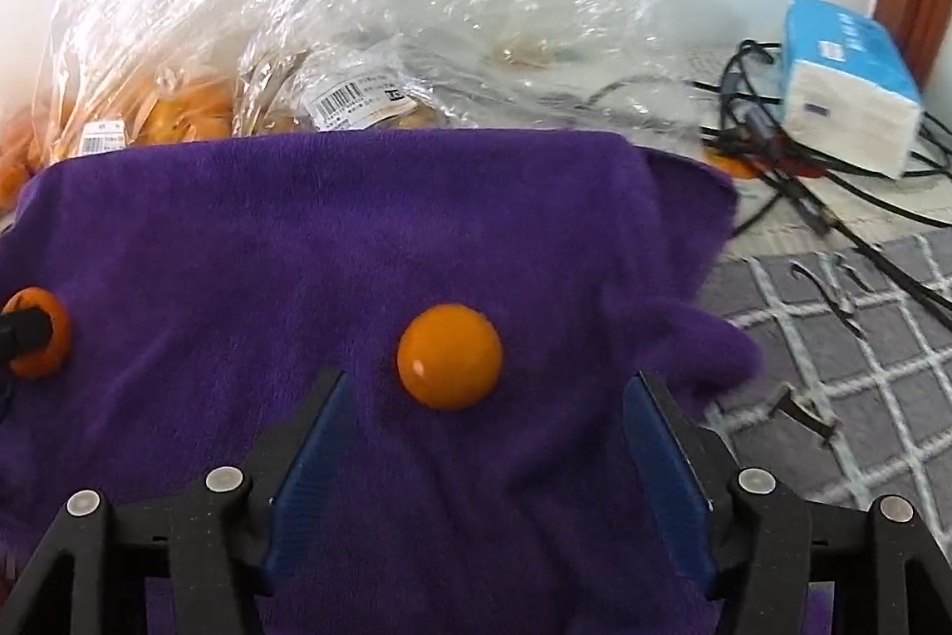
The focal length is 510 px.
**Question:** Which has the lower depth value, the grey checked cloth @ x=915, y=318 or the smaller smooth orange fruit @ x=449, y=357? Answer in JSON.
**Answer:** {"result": "smaller smooth orange fruit"}

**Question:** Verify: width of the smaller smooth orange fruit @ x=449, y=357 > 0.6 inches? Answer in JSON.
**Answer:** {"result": true}

